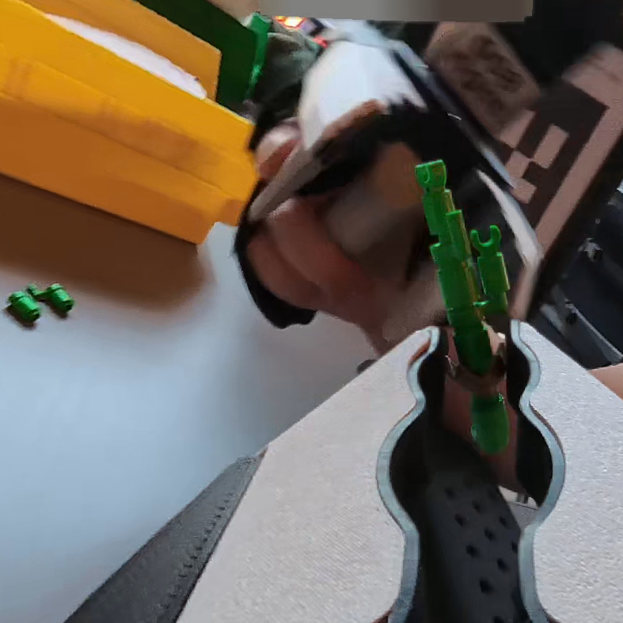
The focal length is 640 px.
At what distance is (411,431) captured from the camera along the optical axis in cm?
9.9

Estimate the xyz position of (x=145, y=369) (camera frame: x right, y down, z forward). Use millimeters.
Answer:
(-79, 33, 366)

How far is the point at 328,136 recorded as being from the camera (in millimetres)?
171

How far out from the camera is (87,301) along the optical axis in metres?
0.397

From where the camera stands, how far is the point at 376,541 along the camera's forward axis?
7.9 centimetres

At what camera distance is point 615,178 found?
577mm

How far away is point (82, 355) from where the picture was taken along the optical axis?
1.158 feet

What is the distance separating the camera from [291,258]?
0.265 meters

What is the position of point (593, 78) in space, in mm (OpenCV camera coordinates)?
(260, -212, 564)

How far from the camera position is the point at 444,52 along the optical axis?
0.903ft

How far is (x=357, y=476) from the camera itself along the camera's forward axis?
0.090 meters

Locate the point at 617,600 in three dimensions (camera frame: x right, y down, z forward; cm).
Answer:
(3.4, 3.3, 6.3)
